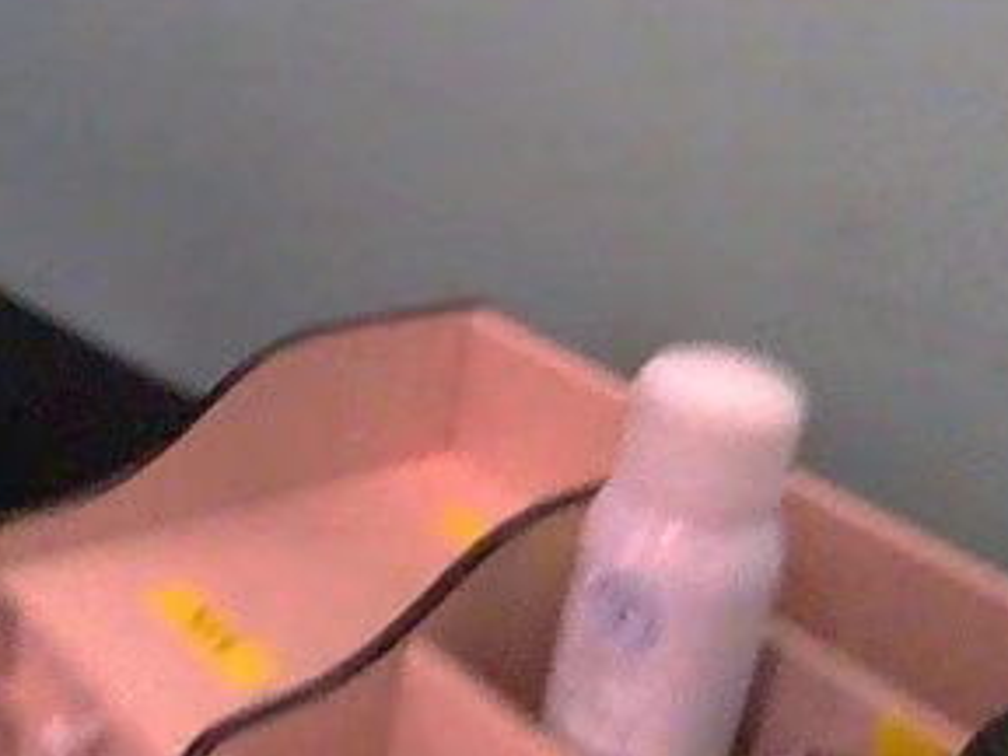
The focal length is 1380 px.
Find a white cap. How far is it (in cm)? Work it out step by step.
Position in the image: (712, 428)
Endpoints: (628, 410), (791, 451)
Size in the image = sqrt((791 - 628)**2 + (451 - 410)**2) = 168 px
True size ~ 3.4 cm
Distance from the camera = focal length * true size / size in the image = 1380 * 3.4 / 168 = 27.9 cm
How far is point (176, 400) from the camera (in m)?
0.71
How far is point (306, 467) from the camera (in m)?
0.45
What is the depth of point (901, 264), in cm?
43.3
